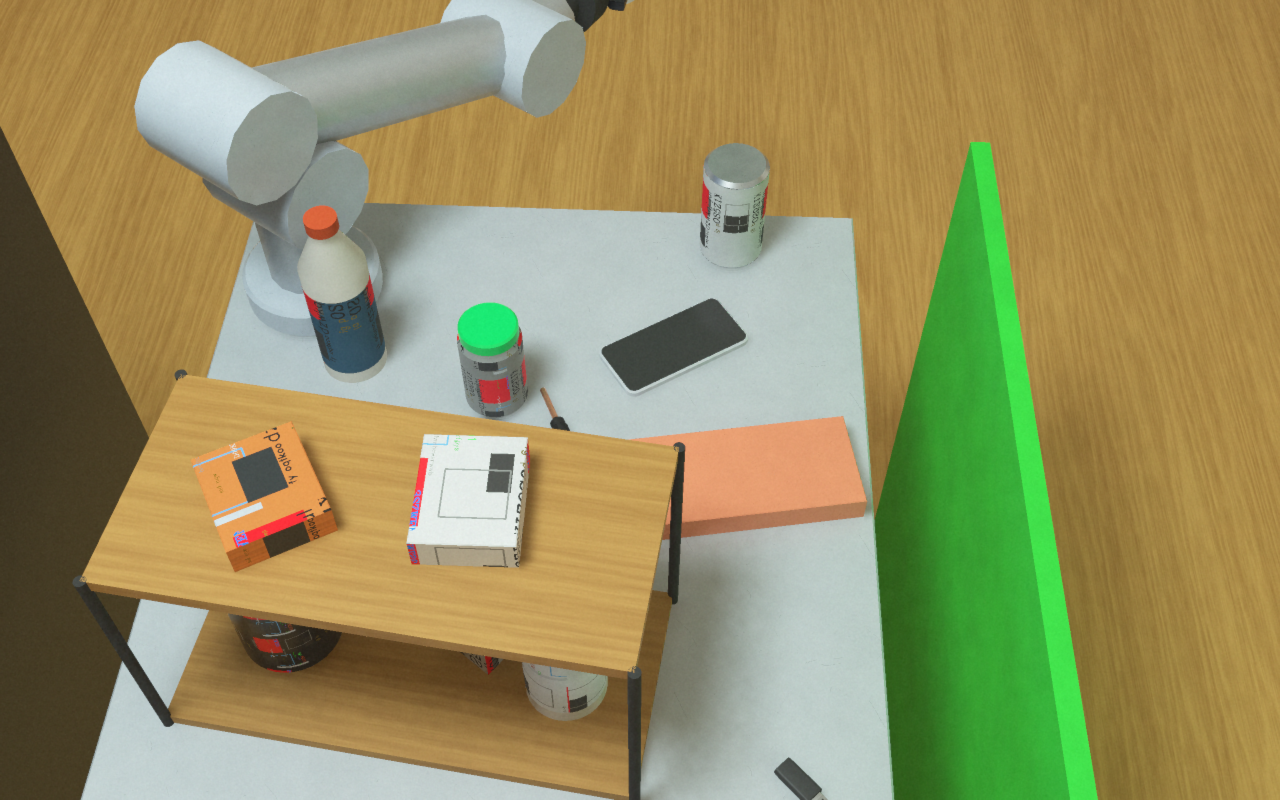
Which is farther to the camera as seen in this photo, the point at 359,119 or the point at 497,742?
the point at 359,119

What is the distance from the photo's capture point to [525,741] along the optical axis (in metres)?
1.121

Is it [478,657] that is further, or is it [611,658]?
[478,657]

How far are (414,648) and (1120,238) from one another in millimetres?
1702

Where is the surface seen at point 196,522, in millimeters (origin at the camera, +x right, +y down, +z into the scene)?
(-318, 88, 989)

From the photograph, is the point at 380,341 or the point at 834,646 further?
the point at 380,341

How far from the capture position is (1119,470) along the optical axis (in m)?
2.126

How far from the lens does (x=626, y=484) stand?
3.314ft

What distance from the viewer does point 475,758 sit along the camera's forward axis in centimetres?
111.2

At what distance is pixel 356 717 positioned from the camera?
1133 millimetres

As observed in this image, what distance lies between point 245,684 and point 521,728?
235 mm

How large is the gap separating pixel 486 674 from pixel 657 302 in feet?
1.480

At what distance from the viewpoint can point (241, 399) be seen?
105.7 centimetres

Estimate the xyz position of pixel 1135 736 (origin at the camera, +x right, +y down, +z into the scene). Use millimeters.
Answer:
(668, 454, 1861)

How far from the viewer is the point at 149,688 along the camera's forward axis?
1087 millimetres

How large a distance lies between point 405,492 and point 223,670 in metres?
0.285

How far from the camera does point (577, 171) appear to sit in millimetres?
2528
